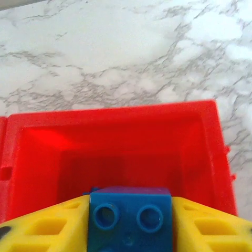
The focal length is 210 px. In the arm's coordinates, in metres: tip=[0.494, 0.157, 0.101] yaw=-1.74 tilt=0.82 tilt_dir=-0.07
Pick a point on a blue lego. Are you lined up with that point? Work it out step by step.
Blue lego: pixel (129, 217)
Spot straight below the gripper: (131, 207)
Error right in the picture ≈ 0.001 m
Error up in the picture ≈ -0.004 m
Picture right, in the arm's axes = (cos(yaw), sin(yaw)) = (cos(-1.74), sin(-1.74)) = (-0.168, -0.986)
Picture up, in the arm's axes = (-sin(yaw), cos(yaw)) = (0.986, -0.168)
Move = error right · picture right + error up · picture up = 0.001 · (-0.168, -0.986) + (-0.004) · (0.986, -0.168) = (-0.004, 0.000) m
New position = tip + move = (0.494, 0.157) + (-0.004, 0.000) = (0.490, 0.157) m
Distance to move = √((-0.004)² + 0.000²) = 0.004 m
Lined up (within 0.02 m)? 0.004 < 0.02, so yes
